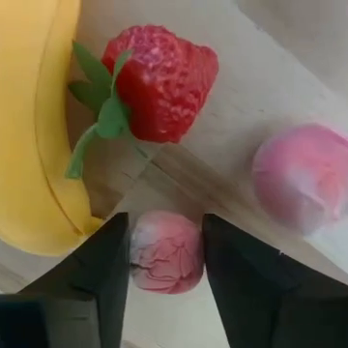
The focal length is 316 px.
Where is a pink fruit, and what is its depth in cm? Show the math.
Position in the image: (165, 253)
Edges: (166, 211), (166, 293)
Size in the image = 293 - 211 = 82 px
Actual size ≈ 2.6 cm
Distance from the camera = focal length × actual size / size in the image = 316 × 2.6 / 82 = 10.0 cm
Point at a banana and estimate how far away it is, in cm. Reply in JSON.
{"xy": [6, 115], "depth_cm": 7.9}
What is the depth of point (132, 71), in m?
0.08
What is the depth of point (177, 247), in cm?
9.6
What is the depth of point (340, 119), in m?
0.11
